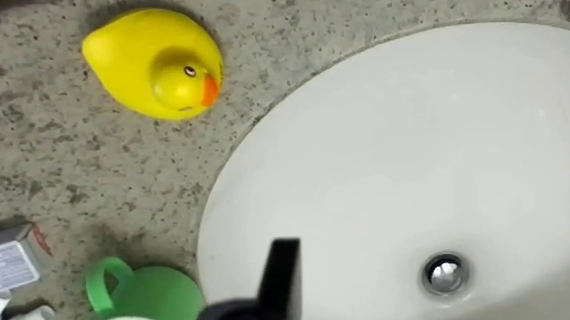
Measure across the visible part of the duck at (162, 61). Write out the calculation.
Actual size: about 7.8 cm
Edge pixels: (111, 96), (207, 32)
Apparent size = sqrt((207 - 111)^2 + (96 - 32)^2) = 115 px
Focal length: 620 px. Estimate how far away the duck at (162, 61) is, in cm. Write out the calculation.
Depth = focal length * actual size / apparent size = 620 * 7.8 / 115 = 42.1 cm
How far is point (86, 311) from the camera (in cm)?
50.5
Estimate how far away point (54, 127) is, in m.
0.446
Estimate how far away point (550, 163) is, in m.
0.529
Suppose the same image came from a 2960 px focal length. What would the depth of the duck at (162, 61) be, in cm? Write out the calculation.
Depth = focal length * actual size / apparent size = 2960 * 7.8 / 115 = 200.8 cm
